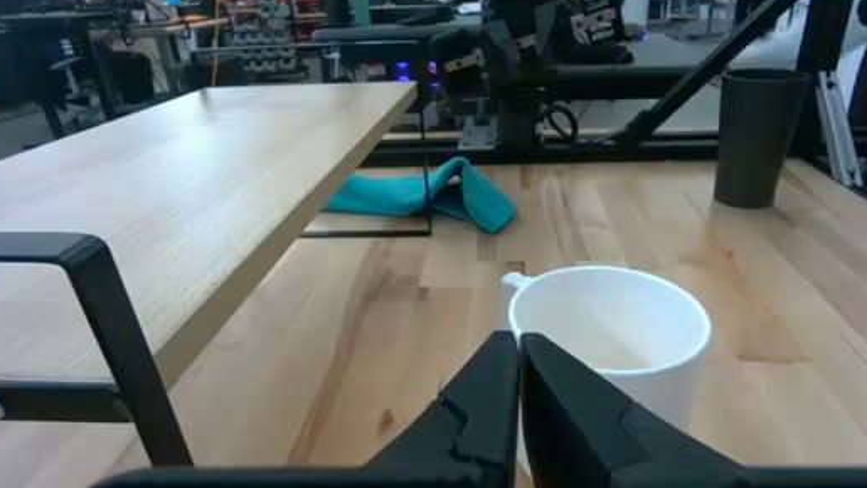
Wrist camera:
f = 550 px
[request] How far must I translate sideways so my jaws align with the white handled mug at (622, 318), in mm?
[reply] 68mm right
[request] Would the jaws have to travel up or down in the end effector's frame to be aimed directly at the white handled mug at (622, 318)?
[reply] down
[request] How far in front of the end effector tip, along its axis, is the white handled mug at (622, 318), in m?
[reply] 0.153m
